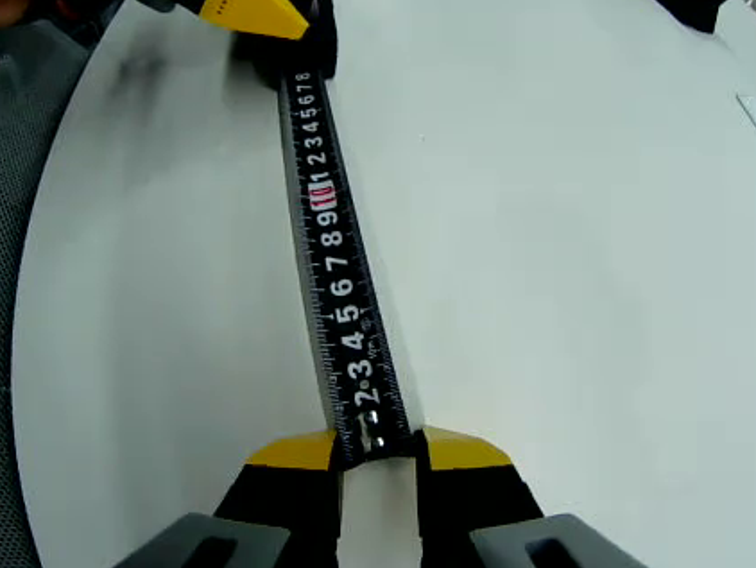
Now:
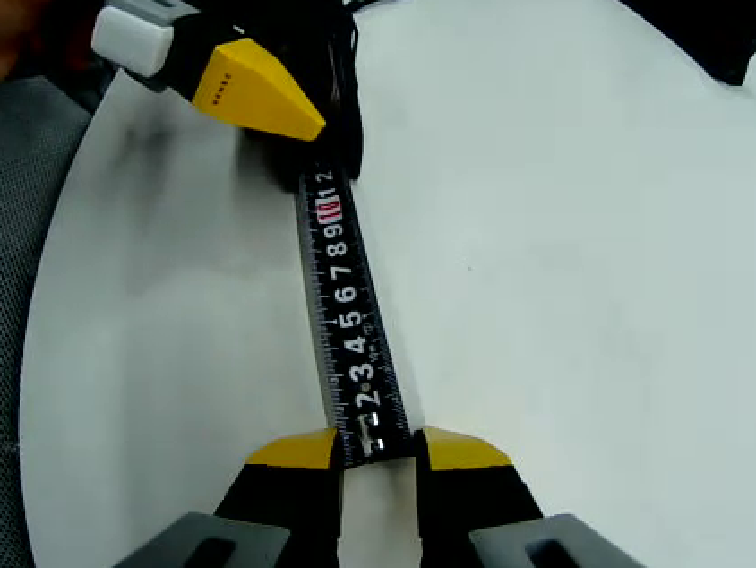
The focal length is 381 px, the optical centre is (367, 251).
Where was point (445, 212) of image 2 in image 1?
[410, 112]
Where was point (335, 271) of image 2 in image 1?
[309, 153]
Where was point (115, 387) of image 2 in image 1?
[106, 277]
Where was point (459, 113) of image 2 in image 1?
[428, 37]
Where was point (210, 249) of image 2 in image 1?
[199, 149]
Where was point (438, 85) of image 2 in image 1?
[409, 14]
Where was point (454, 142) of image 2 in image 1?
[421, 58]
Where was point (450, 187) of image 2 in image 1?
[416, 93]
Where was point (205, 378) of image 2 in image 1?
[189, 257]
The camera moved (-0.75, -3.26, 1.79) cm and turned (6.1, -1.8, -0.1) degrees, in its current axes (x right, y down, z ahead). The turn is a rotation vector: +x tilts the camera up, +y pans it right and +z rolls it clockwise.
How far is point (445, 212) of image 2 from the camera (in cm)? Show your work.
In image 1: (410, 112)
Lens distortion: too large to triangulate
Depth ~ 17.0 cm
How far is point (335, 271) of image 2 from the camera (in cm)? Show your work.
In image 1: (309, 153)
Lens distortion: small
With the camera's turn undone = (309, 153) rotated by (-6.1, 1.8, 0.1) degrees = (322, 195)
Parallax in y = 195 - 271 = -76 px
Pixels from centre = 195 - 251 = -56 px
Depth = (focal length * move down - pixels from centre * move ahead) / parallax = (381 * (-3.26) - (-56) * 1.79) / (-76) = (-1242.06 - (-100.24)) / (-76) = -1141.82 / (-76) = 15.0 cm
